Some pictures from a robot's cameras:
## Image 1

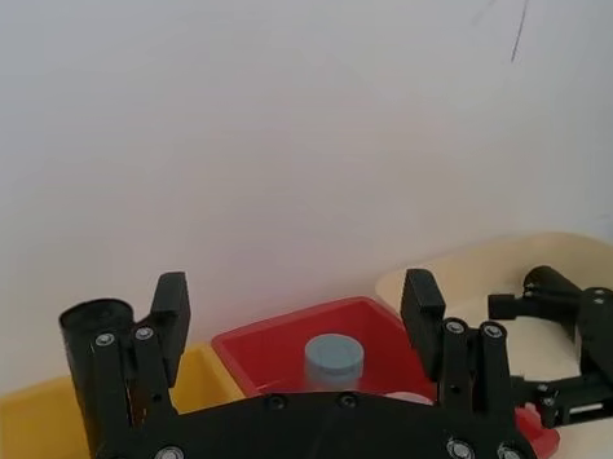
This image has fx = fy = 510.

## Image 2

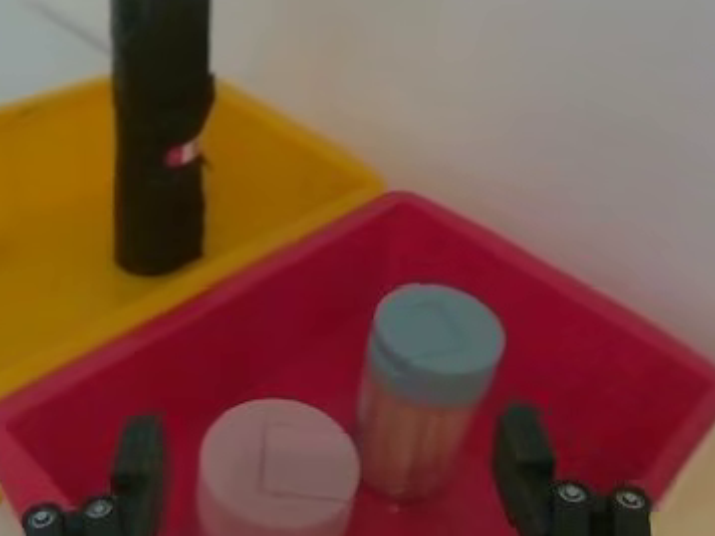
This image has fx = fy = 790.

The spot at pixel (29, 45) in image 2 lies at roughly 60.9 cm from the camera.
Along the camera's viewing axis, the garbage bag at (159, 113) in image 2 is 35.6 cm out.
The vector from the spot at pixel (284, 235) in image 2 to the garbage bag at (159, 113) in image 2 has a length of 8.1 cm.
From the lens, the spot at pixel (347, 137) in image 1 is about 53.8 cm away.
